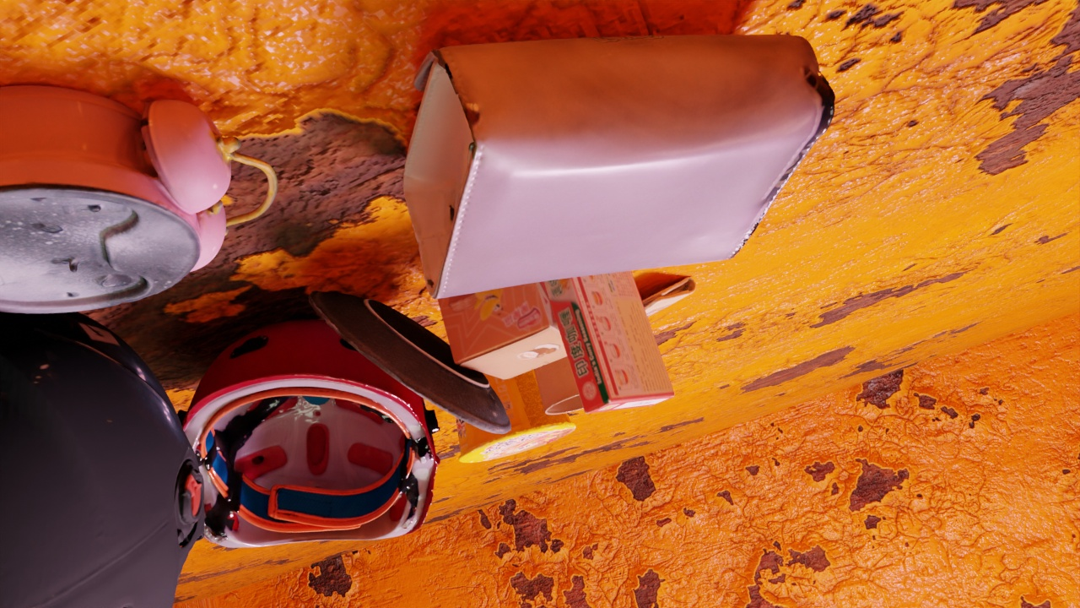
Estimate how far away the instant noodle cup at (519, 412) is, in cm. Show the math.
Edge pixels: (459, 456), (576, 427)
True size ≈ 13.8 cm
Size in the image = √((576 − 459)² + (456 − 427)²) = 121 px
Focal length ≈ 770 px
Distance from the camera = focal length × true size ÷ size in the image = 770 × 13.8 ÷ 121 = 87.8 cm
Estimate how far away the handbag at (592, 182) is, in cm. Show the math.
Edge pixels: (407, 153), (832, 117)
True size ≈ 22.8 cm
Size in the image = √((832 − 407)² + (153 − 117)²) = 427 px
Distance from the camera = focal length × true size ÷ size in the image = 770 × 22.8 ÷ 427 = 41.1 cm
